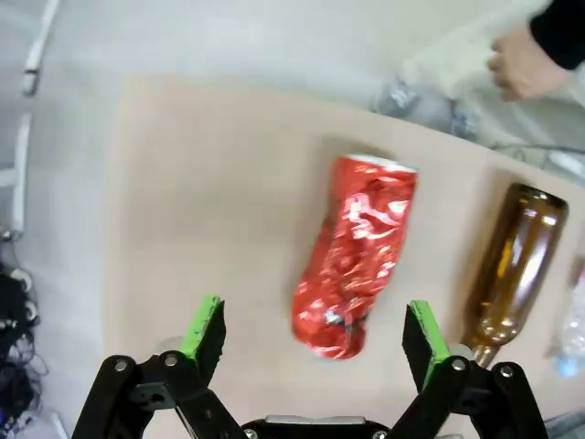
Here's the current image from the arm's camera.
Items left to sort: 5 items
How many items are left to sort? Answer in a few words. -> 5 items
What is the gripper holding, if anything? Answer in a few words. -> Nothing, it's empty
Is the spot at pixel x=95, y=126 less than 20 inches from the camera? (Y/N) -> N
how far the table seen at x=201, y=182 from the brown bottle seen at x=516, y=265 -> 8.9 inches
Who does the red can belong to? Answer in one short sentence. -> The photo can't tell us who owns the red can.
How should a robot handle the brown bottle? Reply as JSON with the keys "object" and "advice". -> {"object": "brown bottle", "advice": "Grip it gently but securely around the body and set it down softly, as it may be breakable and could roll."}
